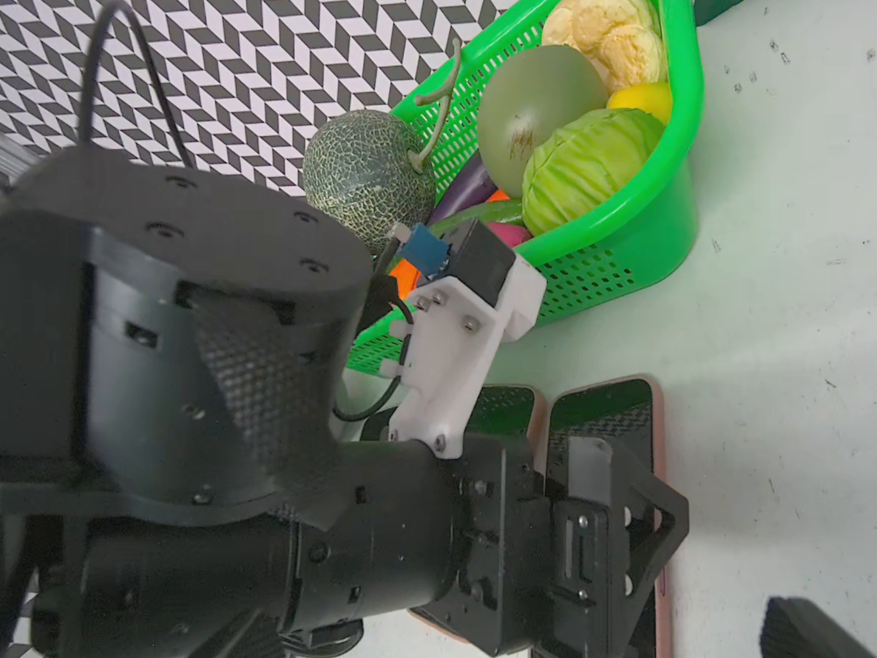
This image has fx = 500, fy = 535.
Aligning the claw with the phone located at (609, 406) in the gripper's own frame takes 0.073 m to the right and 0.068 m down.
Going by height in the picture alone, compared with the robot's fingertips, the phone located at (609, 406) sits higher.
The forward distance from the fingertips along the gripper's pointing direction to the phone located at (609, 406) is 0.166 m.
